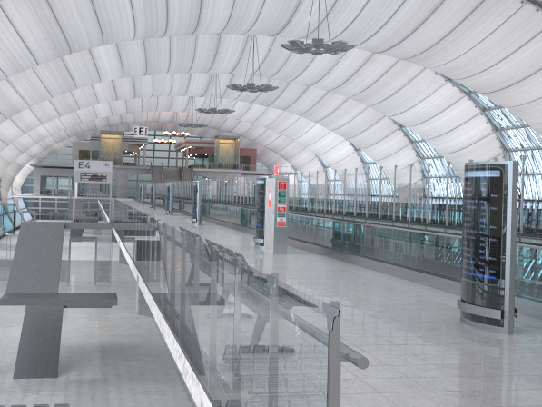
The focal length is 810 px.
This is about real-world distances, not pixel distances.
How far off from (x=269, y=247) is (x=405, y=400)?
13.9 meters

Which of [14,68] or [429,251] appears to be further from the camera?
[14,68]

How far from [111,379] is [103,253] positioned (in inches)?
1041

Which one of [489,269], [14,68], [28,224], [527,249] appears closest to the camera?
[489,269]

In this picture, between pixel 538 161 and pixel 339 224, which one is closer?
pixel 538 161

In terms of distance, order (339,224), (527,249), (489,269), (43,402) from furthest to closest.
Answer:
(43,402) > (339,224) > (527,249) > (489,269)

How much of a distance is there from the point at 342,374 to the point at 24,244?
25.3 metres

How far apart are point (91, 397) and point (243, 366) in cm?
2159

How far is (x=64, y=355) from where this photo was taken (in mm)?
30732

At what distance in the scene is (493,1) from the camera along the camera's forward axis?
4708 cm

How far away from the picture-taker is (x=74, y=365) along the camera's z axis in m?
29.1

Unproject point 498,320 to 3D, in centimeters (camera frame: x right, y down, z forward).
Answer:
(249, 127, 885)

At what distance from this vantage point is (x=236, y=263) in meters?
4.77

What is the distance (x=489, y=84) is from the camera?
54.5 metres

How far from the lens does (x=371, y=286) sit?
1299 centimetres

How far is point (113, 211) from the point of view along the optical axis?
104ft

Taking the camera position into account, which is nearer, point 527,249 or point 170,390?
point 527,249

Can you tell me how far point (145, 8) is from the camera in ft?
151

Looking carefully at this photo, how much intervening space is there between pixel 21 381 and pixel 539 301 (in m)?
20.6

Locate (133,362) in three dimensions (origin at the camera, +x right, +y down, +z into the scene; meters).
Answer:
(-5.14, 5.89, 30.00)

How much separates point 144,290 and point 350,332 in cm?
503

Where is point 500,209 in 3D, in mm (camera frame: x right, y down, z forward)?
(2514, 64, 8853)

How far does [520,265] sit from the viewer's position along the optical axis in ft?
35.1
